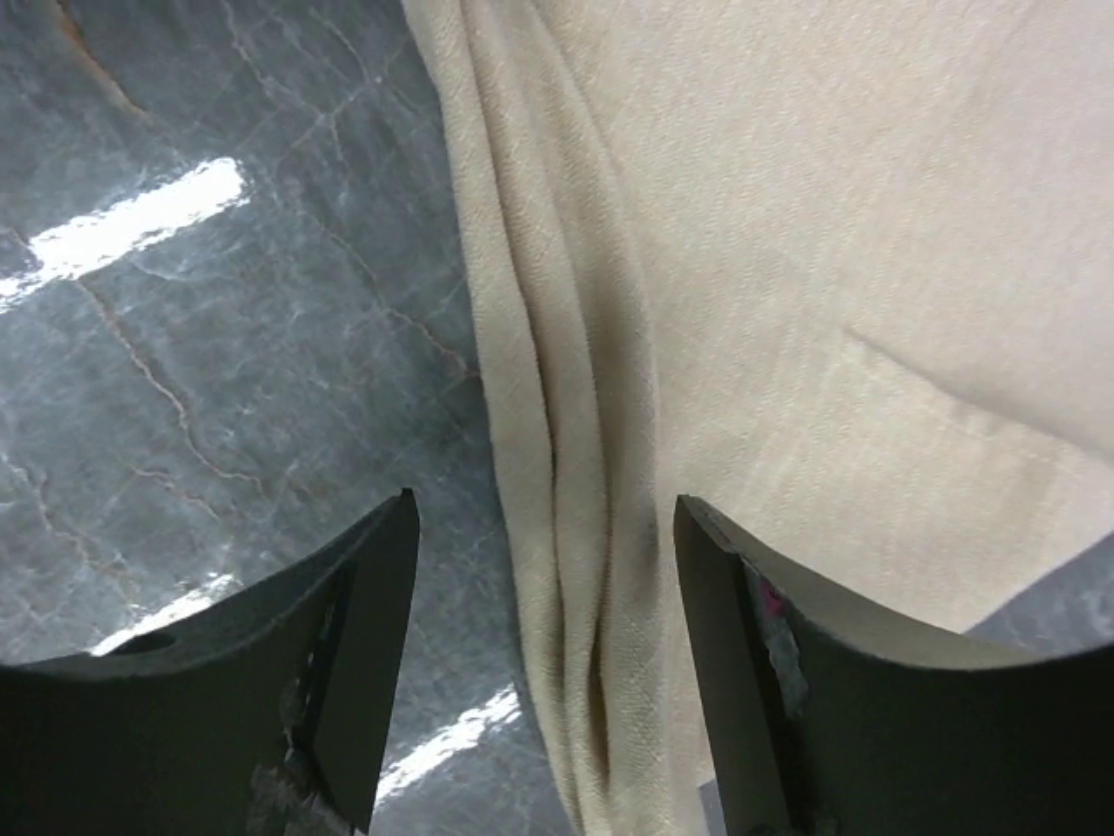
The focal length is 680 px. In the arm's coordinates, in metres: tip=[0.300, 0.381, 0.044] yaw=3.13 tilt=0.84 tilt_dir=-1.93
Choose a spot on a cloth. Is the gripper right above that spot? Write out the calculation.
Cloth: pixel (791, 253)
Going straight down, the gripper lands at: (515, 496)
Offset right in the picture ≈ 0.079 m
Offset up in the picture ≈ 0.063 m
Picture right, in the arm's axes = (cos(yaw), sin(yaw)) = (cos(3.13), sin(3.13)) = (-1.000, 0.012)
Picture up, in the arm's axes = (-sin(yaw), cos(yaw)) = (-0.012, -1.000)
Move = offset right × picture right + offset up × picture up = 0.079 × (-1.000, 0.012) + 0.063 × (-0.012, -1.000) = (-0.080, -0.062) m
Goal = tip + move = (0.300, 0.381) + (-0.080, -0.062) = (0.220, 0.319) m
Distance to move = √((-0.080)² + (-0.062)²) = 0.101 m
Lined up (within 0.02 m)? 0.101 ≥ 0.02, so no
